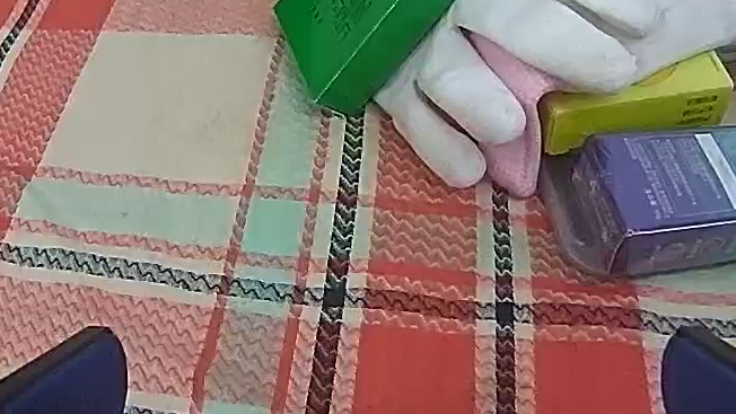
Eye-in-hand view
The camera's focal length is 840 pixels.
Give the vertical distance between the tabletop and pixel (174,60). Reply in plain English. Its height is 0 mm.
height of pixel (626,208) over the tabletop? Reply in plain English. Its height is 30 mm.
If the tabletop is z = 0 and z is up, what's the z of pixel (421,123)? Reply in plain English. It's 19 mm up.
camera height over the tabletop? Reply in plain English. It's 208 mm up.
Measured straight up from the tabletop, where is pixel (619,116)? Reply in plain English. Its height is 30 mm.
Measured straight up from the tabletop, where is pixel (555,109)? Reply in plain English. Its height is 34 mm.
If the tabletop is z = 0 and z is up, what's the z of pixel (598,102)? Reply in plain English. Its height is 35 mm.
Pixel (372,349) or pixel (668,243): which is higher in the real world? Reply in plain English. Pixel (668,243) is higher.
